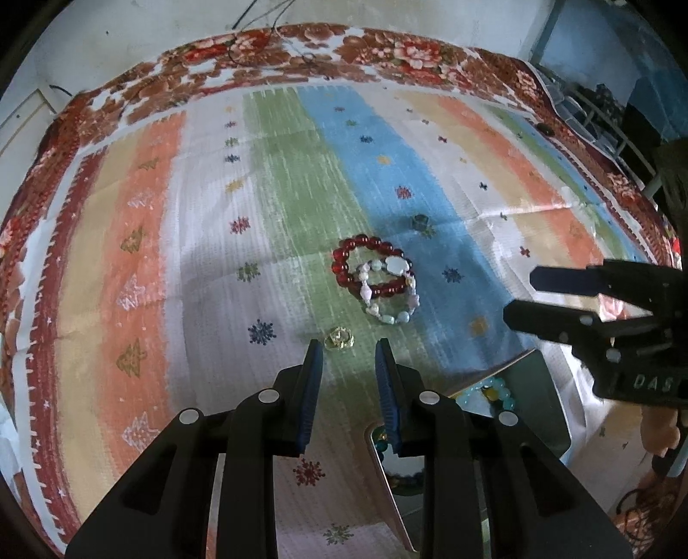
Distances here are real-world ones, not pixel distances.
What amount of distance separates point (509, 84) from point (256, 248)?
113.0 centimetres

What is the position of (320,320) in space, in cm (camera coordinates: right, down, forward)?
(-2.3, 2.8, 21.3)

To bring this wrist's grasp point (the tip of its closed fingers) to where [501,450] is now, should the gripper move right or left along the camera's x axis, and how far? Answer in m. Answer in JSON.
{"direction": "right", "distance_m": 0.043}

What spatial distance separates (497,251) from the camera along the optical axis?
275mm

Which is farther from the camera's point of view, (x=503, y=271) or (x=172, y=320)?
(x=503, y=271)

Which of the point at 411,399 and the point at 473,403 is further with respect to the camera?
the point at 473,403

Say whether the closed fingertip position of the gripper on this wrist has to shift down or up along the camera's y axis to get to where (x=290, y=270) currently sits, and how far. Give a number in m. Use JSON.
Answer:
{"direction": "up", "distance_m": 0.048}

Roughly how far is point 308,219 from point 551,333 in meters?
0.235

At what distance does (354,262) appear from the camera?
0.794ft

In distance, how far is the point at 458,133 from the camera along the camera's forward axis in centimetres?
40.0

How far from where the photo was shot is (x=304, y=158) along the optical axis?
0.302 metres

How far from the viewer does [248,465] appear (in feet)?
0.169

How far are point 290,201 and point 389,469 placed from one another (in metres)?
0.265

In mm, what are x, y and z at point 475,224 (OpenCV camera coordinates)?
(154, -74, 289)

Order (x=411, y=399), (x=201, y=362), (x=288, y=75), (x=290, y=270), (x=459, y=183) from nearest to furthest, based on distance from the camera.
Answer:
(x=411, y=399) → (x=201, y=362) → (x=290, y=270) → (x=459, y=183) → (x=288, y=75)

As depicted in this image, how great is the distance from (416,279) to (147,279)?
0.261m

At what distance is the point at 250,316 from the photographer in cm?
20.5

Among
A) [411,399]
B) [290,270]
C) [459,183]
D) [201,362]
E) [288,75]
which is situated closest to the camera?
[411,399]

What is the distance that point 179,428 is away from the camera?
0.060 m

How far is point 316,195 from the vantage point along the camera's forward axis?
27.5 cm

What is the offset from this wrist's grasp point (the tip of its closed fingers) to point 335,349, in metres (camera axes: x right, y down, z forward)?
(-0.010, 0.016, 0.073)

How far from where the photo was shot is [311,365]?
0.101 meters

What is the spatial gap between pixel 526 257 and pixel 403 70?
25.32 inches

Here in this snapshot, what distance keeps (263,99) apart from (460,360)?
0.507 metres

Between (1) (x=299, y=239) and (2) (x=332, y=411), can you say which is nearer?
(2) (x=332, y=411)

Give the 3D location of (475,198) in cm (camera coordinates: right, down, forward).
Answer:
(17.0, -11.6, 31.3)

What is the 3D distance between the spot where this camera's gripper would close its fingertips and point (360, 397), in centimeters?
7.8
